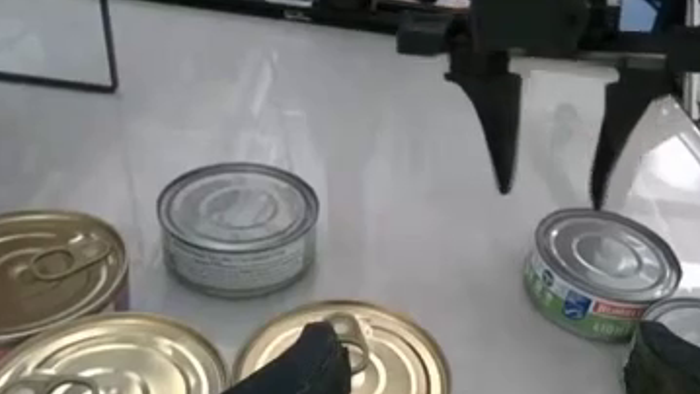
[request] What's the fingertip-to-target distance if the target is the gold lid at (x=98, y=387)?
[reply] 0.179 meters
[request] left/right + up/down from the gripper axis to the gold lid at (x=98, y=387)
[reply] 0.130 meters to the left and 0.070 meters down
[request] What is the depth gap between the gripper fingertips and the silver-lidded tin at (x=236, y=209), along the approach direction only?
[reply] 0.236 meters
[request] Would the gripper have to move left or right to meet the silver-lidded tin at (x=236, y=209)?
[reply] Left
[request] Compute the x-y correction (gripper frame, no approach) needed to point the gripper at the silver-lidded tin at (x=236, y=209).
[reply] 0.116 meters to the left and 0.043 meters down
